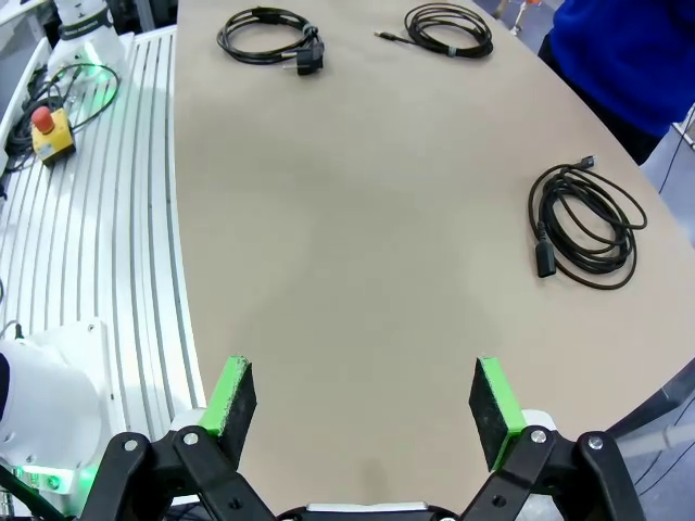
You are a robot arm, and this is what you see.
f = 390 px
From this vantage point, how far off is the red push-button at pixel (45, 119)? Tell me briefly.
50.4 centimetres, roughly.
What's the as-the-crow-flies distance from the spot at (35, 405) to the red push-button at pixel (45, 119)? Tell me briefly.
Roughly 51.6 centimetres in a straight line.
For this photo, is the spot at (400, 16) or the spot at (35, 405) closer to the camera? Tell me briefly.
Closer: the spot at (35, 405)
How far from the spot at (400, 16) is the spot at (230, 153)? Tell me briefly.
About 43.4 centimetres.
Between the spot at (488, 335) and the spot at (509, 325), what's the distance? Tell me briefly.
Around 2.4 centimetres, point to point.
